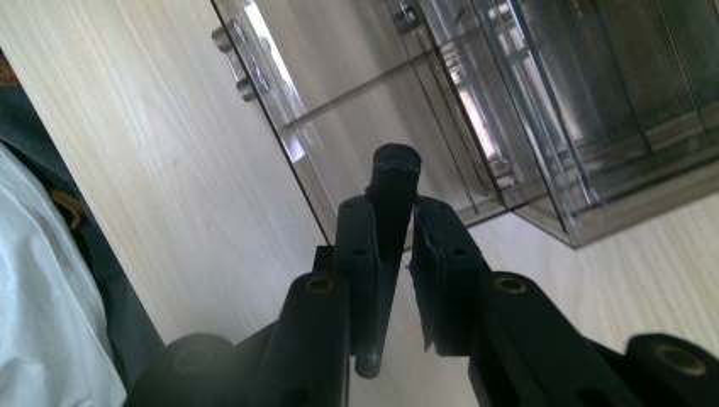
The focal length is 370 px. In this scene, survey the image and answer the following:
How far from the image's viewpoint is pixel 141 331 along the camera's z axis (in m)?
0.306

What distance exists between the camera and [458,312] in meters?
0.076

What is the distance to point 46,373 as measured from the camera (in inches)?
11.09

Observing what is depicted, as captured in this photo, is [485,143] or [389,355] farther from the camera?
[389,355]

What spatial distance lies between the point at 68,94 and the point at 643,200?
346 mm

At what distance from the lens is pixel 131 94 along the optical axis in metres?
0.223

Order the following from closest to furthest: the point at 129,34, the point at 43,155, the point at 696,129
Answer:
the point at 696,129, the point at 129,34, the point at 43,155

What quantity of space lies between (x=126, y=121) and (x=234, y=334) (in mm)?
152

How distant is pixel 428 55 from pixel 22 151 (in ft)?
1.040

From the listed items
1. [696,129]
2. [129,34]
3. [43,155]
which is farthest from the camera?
[43,155]

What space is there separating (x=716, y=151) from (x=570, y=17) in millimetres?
106

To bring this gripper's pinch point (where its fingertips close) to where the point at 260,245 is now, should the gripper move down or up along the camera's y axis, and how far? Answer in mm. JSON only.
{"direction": "down", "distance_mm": 20}

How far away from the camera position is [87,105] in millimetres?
227

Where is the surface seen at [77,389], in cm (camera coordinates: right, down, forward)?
(-22.5, 14.9, 29.3)

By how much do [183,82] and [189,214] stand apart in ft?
0.265

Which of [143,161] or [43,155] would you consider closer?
[143,161]

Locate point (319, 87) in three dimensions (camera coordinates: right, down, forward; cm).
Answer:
(-2.2, -6.6, 21.1)

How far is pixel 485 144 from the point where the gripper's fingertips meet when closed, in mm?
120

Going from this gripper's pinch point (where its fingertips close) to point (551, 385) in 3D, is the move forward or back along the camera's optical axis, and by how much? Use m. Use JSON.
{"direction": "back", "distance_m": 0.065}

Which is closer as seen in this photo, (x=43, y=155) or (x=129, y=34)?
(x=129, y=34)

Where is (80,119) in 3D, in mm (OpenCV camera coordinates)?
(-174, -52, 229)

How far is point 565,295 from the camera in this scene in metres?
0.218

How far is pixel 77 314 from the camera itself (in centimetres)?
29.4

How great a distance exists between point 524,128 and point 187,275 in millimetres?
226

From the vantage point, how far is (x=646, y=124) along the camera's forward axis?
0.197 meters

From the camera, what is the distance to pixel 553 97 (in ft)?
0.654

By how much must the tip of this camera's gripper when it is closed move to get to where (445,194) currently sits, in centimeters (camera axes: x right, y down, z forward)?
(4.1, -1.2, 10.2)
